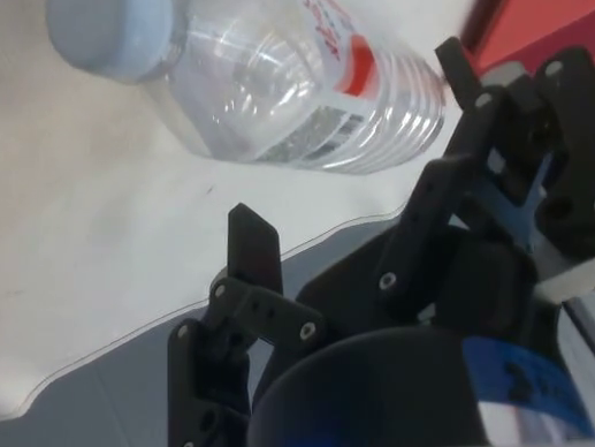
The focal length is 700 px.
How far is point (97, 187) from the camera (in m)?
0.353
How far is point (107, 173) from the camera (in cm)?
34.5
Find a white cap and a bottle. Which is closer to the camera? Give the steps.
White cap: at (111, 5), depth ≈ 17.7 cm
Bottle: at (253, 65), depth ≈ 21.1 cm
Compare the depths: 17.7 < 21.1
Closer to the camera: white cap
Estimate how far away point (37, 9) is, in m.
0.221
